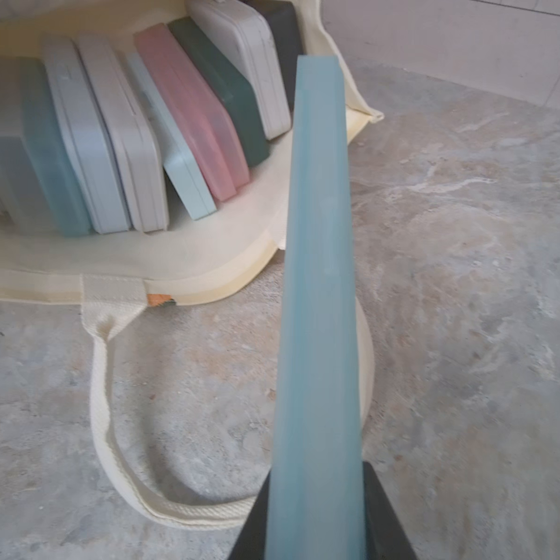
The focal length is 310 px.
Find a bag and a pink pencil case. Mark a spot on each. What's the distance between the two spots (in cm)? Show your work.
Bag: at (194, 273), depth ≈ 25.5 cm
Pink pencil case: at (194, 106), depth ≈ 23.1 cm
Gap in the image plane ≈ 11.4 cm
Depth gap = 25.5 - 23.1 = 2.4 cm
Total distance = √(gap in the image plane² + depth gap²) = √(11.4² + 2.4²) = 11.6 cm
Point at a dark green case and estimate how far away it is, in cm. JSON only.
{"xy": [228, 84], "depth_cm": 23.6}
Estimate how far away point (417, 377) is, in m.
0.229
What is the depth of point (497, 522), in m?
0.186
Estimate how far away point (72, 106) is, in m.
0.206
